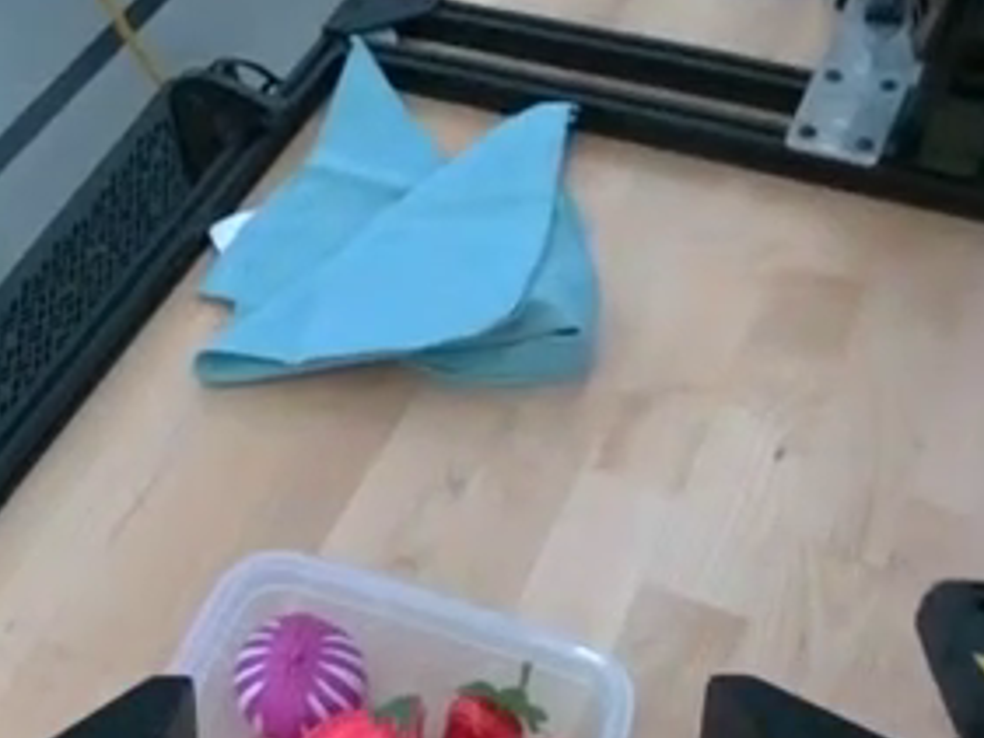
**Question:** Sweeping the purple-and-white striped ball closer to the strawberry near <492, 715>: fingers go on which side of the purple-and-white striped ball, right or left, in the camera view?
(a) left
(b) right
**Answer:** a

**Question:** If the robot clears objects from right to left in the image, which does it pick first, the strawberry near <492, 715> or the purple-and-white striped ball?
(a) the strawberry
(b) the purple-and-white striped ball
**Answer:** a

